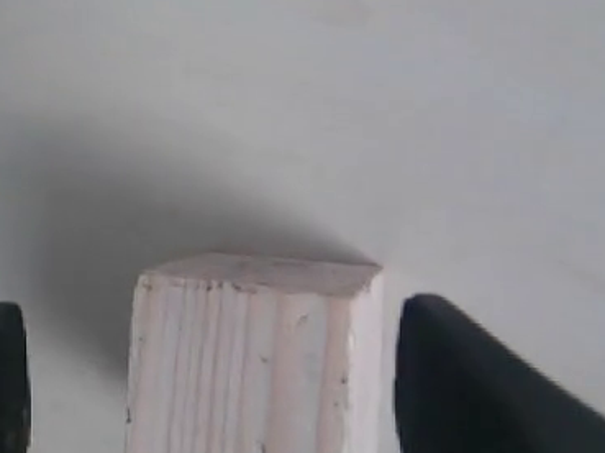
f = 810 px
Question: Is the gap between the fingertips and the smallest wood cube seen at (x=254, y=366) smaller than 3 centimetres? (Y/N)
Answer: N

